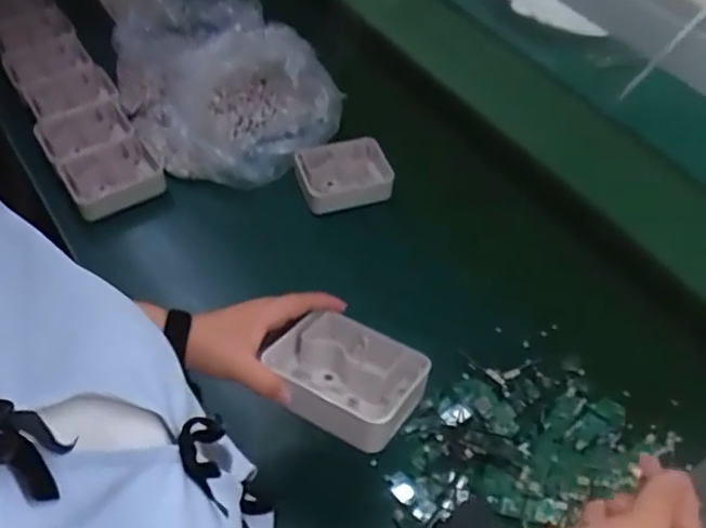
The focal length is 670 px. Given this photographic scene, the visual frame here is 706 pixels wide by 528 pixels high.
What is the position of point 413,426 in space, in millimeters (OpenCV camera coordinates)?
(67, 182, 751)

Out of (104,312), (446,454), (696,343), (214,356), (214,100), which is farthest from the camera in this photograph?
(214,100)

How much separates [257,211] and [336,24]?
0.49m

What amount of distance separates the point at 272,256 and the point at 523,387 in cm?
41.7

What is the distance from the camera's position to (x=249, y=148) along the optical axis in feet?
3.17

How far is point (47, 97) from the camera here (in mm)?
1049

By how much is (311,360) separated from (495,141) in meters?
0.55

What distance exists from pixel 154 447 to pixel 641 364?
0.84 meters

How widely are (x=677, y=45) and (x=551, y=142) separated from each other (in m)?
0.64

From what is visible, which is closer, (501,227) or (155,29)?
(501,227)

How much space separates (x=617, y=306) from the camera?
3.161ft

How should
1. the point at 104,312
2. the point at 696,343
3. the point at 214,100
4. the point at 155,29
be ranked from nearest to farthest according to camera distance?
1. the point at 104,312
2. the point at 696,343
3. the point at 214,100
4. the point at 155,29

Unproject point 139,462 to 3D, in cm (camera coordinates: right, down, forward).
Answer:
(-9.2, 8.5, 28.8)

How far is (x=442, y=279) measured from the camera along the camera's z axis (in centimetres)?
105.1

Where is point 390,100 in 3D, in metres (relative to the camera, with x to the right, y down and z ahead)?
(0.058, -0.256, 1.051)

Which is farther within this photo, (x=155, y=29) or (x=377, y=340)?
(x=155, y=29)

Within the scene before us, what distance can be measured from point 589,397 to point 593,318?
0.27m

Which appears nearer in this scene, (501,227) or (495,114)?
(501,227)

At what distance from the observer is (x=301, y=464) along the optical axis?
0.76m

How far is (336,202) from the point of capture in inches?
37.89

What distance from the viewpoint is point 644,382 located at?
981 millimetres

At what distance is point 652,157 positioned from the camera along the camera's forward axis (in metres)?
1.05

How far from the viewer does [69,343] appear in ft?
1.01
